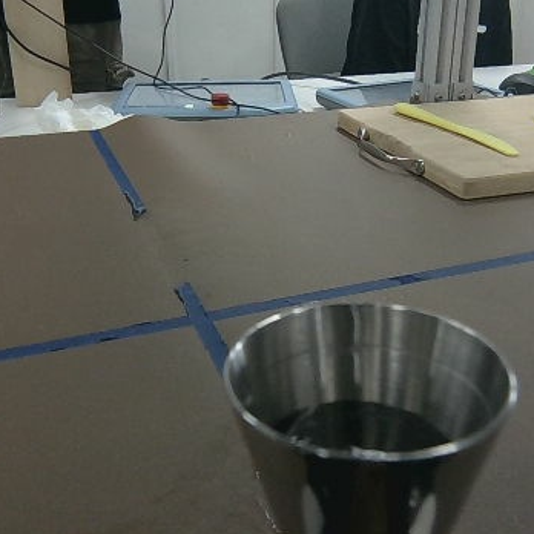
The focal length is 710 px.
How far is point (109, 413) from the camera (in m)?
0.295
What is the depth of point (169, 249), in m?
0.451
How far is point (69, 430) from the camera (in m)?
0.286
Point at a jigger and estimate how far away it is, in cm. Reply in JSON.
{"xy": [370, 405], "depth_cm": 19.8}
